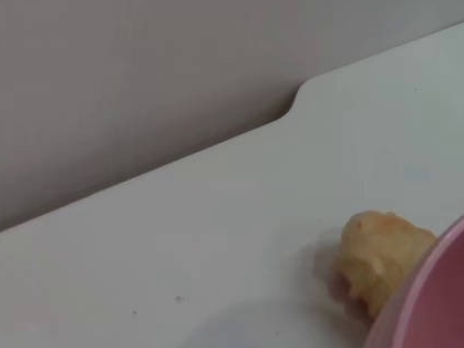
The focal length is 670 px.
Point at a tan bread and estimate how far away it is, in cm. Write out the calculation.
Pixel: (382, 247)
Opposite edges: (350, 285), (400, 218)
Size in pixels = √((400 − 350)² + (285 − 218)²) = 84 px
True size ≈ 4.5 cm
Depth = focal length × true size ÷ size in pixels = 670 × 4.5 ÷ 84 = 35.9 cm
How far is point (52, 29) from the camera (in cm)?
32.8
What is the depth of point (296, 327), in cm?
34.3
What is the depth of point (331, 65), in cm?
51.9
